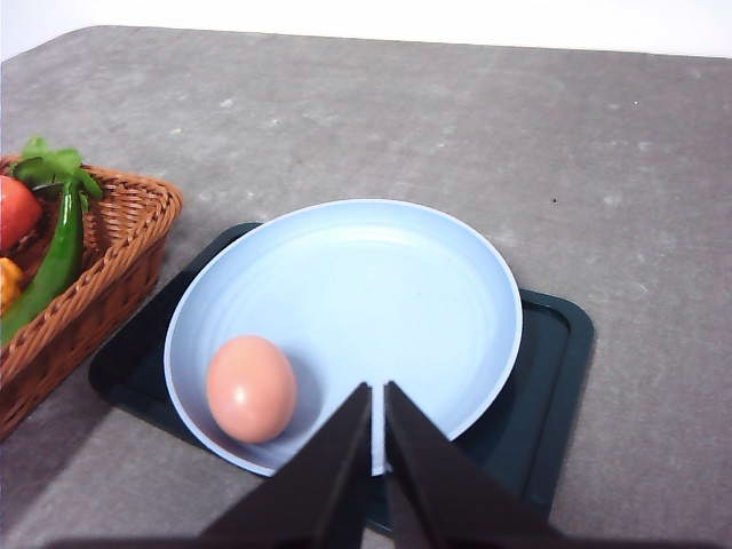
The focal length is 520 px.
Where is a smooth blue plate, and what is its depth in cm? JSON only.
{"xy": [374, 292], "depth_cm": 32.8}
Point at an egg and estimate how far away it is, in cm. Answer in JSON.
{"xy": [249, 378], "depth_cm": 24.3}
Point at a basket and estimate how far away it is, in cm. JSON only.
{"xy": [72, 336], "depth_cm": 29.8}
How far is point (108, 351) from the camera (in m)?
0.32
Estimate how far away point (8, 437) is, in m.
0.29
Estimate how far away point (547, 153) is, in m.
0.43
